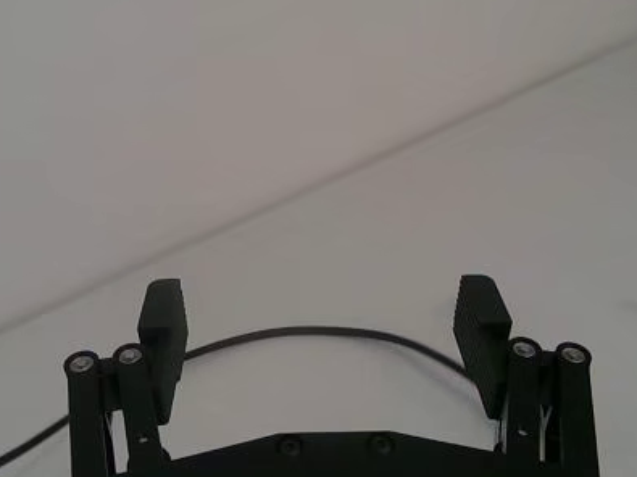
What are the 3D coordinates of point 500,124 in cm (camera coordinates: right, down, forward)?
(17.2, -10.8, 60.7)

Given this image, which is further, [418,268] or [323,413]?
[418,268]

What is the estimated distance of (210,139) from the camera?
46.4 centimetres

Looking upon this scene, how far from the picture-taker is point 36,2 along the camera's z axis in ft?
1.183

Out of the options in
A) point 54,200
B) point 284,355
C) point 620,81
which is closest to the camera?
point 284,355

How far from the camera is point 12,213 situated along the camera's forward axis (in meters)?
0.396

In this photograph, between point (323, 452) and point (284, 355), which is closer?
point (323, 452)

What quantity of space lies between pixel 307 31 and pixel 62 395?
1.013 feet

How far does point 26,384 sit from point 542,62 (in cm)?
57.3

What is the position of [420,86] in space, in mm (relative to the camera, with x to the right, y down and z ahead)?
(91, -137, 575)

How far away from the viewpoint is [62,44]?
0.377 metres

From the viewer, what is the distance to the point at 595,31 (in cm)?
70.2

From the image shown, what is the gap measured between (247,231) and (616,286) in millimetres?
262

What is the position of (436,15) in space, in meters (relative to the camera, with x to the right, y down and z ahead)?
(0.102, -0.195, 0.556)

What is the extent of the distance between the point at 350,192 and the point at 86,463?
41.7cm

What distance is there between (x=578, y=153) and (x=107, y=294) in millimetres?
394

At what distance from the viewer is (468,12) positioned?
578 millimetres

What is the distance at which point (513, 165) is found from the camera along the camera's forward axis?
20.97 inches

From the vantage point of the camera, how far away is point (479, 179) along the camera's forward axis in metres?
0.516

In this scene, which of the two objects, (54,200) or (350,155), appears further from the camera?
(350,155)

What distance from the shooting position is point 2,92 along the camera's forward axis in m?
0.367

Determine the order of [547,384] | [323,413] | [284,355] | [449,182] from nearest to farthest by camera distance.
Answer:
[547,384]
[323,413]
[284,355]
[449,182]

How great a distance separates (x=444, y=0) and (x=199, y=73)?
243 millimetres
